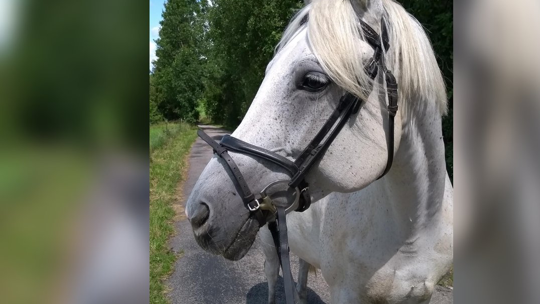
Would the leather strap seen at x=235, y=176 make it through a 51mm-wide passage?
yes
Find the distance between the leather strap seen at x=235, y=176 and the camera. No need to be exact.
around 762mm
